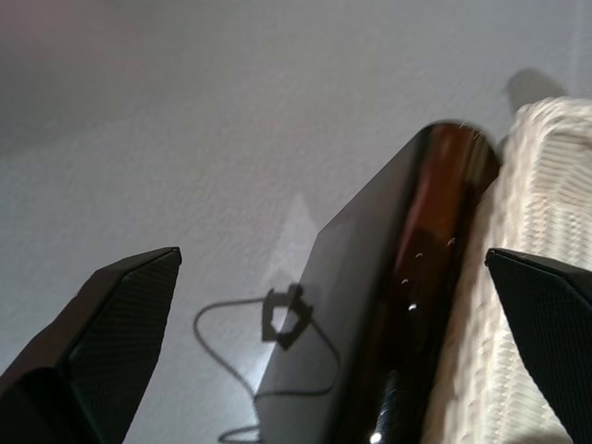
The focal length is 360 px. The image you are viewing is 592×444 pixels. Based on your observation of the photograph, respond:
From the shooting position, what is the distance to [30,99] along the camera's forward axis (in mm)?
699

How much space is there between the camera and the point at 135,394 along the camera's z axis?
0.084 meters

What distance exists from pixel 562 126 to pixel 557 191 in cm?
5.5

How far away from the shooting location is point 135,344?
0.277 feet

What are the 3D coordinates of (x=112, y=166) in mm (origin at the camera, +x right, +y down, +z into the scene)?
(-331, -106, 654)

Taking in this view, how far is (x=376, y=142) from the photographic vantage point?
0.659m

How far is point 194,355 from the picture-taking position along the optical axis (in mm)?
561

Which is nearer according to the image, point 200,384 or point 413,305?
point 413,305

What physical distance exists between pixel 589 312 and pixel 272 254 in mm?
551

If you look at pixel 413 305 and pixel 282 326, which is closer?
pixel 413 305

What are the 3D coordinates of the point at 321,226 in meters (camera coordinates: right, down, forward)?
(0.047, 0.003, 0.622)

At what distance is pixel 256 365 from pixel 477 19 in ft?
2.637

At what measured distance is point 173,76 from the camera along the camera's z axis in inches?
28.08

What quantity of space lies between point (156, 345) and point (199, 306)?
0.508 m

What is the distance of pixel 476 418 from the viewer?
0.152 metres

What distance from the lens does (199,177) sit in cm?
64.7

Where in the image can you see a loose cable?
(291,318)

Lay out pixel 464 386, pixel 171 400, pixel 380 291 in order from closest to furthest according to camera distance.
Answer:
pixel 464 386 < pixel 380 291 < pixel 171 400
